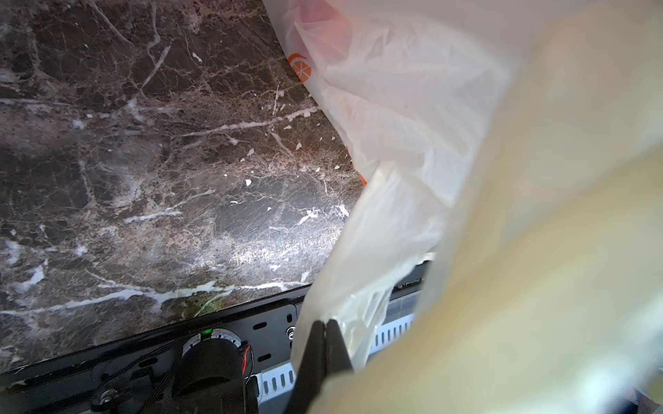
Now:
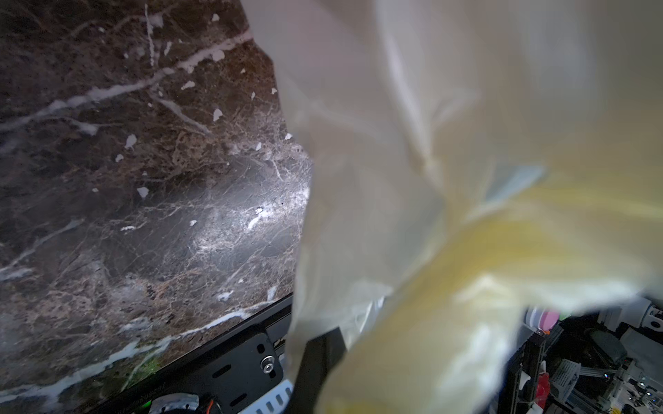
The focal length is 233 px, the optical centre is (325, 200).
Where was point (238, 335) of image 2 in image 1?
[275, 302]
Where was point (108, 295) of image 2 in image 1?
[210, 242]
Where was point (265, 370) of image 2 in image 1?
[289, 337]
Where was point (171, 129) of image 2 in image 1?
[272, 149]
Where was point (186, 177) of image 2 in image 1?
[273, 179]
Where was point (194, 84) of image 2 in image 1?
[290, 127]
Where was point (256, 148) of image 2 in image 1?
[316, 170]
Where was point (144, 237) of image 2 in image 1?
[240, 210]
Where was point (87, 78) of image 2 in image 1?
[241, 116]
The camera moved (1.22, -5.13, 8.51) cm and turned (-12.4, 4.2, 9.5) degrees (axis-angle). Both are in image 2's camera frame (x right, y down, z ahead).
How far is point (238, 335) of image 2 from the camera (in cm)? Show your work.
Same point in image 1: (275, 302)
Lens distortion: small, but non-square pixels can throw off triangulation
Estimated depth ≈ 20.9 cm
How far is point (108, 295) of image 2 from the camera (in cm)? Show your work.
Same point in image 1: (210, 242)
Lens distortion: small
Corrected for the turn = (210, 242) rotated by (12.4, -4.2, -9.5) degrees = (196, 212)
Disparity in x = 196 - 108 = 88 px
Pixels from centre = 196 - 325 = -129 px
Depth = (focal length * move right - pixels from centre * move ahead) / disparity = (233 * 1.22 - (-129) * 8.51) / 88 = (284.26 - (-1097.79)) / 88 = 1382.05 / 88 = 15.7 cm
